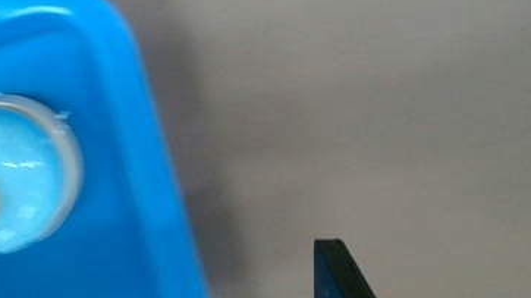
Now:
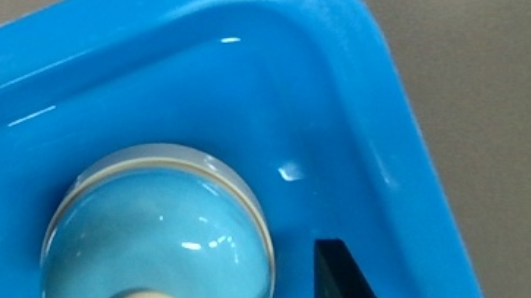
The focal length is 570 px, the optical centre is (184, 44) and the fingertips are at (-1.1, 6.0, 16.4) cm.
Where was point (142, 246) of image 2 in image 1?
out of view
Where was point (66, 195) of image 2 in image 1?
out of view
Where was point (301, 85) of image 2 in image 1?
[90, 73]
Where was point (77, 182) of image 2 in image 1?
out of view
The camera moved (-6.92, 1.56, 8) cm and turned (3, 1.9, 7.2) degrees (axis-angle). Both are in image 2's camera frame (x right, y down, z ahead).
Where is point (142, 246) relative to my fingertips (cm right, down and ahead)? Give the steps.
In image 1: out of view, so can't triangulate
Depth by eye: about 12.9 cm
Right of the camera = (x - centre x) * depth / focal length = (142 - 184) * 12.9 / 570 = -1.0 cm
Down from the camera = (y - centre y) * depth / focal length = (246 - 44) * 12.9 / 570 = 4.6 cm
From the fingertips = (right, down, depth) - fingertips = (-1.0, 4.6, 12.9) - (-1.1, 6.0, 16.4) = (0.1, -1.4, -3.5) cm
Is that point where the fingertips would close? maybe
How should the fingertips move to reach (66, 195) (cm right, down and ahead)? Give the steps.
In image 1: out of view, so can't triangulate
Depth by eye: about 15.0 cm
Right of the camera = (x - centre x) * depth / focal length = (66 - 184) * 15.0 / 570 = -3.1 cm
Down from the camera = (y - centre y) * depth / focal length = (195 - 44) * 15.0 / 570 = 4.0 cm
From the fingertips = (right, down, depth) - fingertips = (-3.1, 4.0, 15.0) - (-1.1, 6.0, 16.4) = (-2.0, -2.0, -1.4) cm
Is that point where the fingertips would close? no
